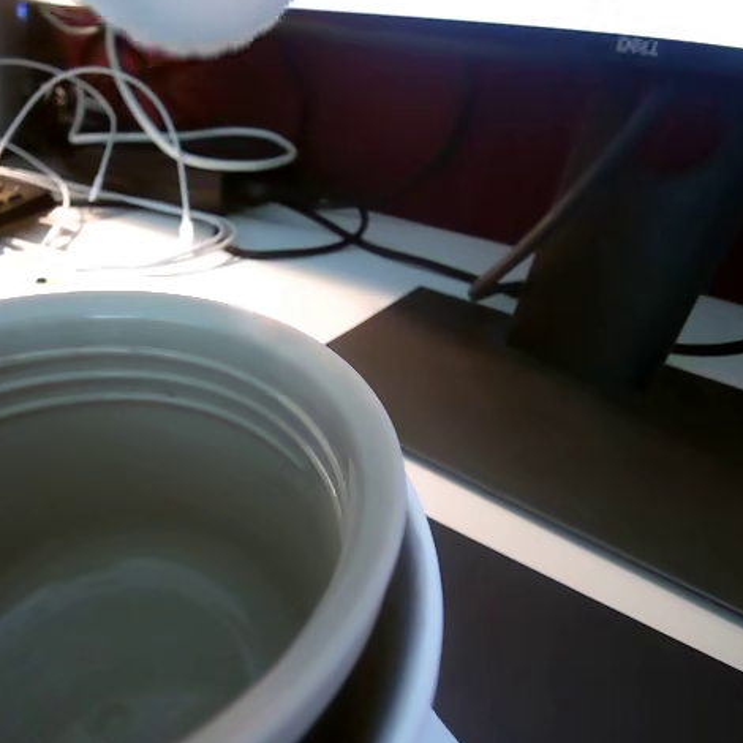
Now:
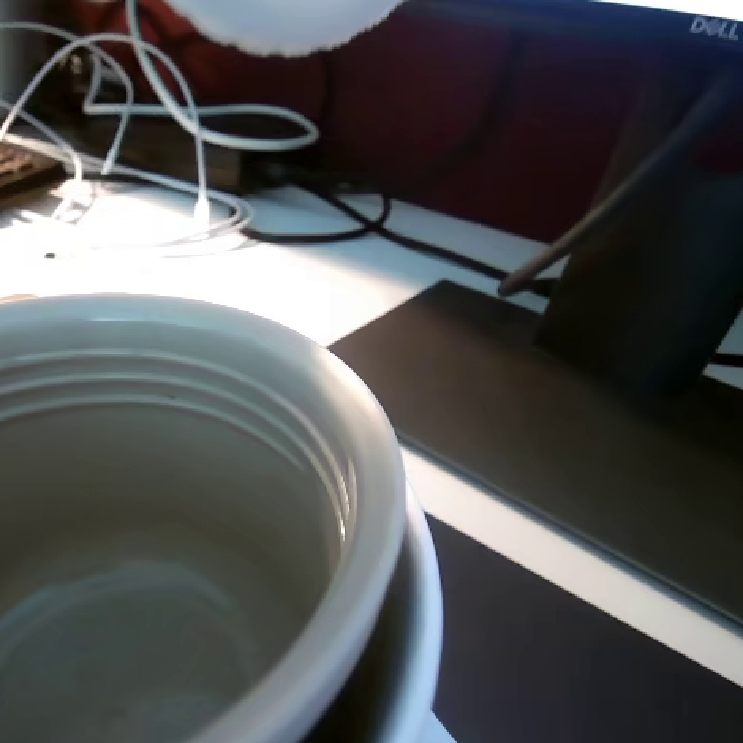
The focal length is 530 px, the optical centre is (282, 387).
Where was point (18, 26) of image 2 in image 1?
[3, 62]
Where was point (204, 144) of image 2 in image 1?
[186, 167]
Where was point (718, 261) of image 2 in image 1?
[669, 257]
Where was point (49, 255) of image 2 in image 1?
[40, 280]
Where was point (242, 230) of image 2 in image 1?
[225, 247]
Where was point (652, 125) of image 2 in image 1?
[598, 134]
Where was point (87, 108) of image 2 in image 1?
[73, 137]
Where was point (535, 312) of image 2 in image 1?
[505, 313]
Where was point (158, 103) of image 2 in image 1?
[140, 130]
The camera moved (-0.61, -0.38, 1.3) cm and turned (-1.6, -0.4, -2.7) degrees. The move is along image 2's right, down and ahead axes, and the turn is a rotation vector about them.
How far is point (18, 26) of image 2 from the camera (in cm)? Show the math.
Match in image 1: (3, 62)
Lens distortion: small
Corrected for the turn = (3, 62) rotated by (1.6, 0.4, 2.7) degrees = (19, 30)
Parallax in y = 30 − 26 = 4 px, too small to triangulate
Estimated depth ≈ 51.3 cm
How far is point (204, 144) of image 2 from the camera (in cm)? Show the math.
Match in image 1: (186, 167)
Lens distortion: small
Corrected for the turn = (186, 167) rotated by (1.6, 0.4, 2.7) degrees = (200, 145)
Parallax in x = 200 − 204 = -4 px, too small to triangulate
Estimated depth ≈ 44.0 cm
